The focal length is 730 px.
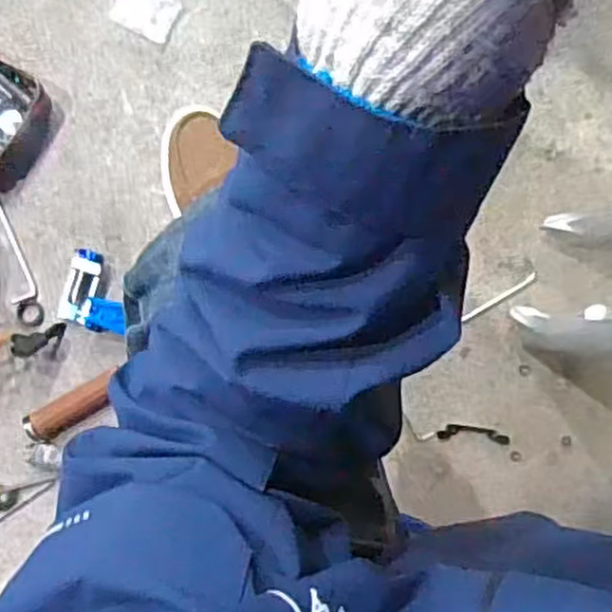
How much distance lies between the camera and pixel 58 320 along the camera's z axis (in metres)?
0.889

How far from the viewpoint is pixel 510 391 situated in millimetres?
958

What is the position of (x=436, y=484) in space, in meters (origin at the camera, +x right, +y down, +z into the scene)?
(0.155, 0.223, 0.939)

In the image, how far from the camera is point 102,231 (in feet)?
2.982

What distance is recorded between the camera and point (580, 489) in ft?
3.131

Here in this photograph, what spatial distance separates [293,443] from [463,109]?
0.154 metres

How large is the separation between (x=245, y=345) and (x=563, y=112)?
824 mm

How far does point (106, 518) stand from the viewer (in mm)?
284

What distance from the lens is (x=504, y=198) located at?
970 millimetres

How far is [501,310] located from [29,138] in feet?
2.049

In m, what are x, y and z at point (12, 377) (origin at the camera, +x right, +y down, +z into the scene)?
(-0.372, 0.091, 0.875)

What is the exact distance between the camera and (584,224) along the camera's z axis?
928 mm

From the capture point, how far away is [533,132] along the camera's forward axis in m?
0.979

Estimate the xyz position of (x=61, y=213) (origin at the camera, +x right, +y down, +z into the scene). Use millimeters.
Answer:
(-313, -116, 897)

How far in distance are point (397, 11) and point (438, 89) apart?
0.025 meters

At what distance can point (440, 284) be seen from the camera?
0.265m

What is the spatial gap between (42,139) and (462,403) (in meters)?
0.619
